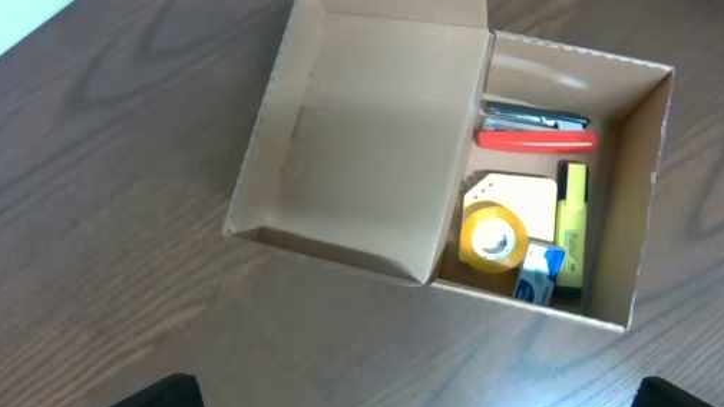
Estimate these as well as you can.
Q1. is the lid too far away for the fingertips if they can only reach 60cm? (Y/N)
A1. N

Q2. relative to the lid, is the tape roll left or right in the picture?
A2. right

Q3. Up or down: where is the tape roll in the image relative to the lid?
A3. down

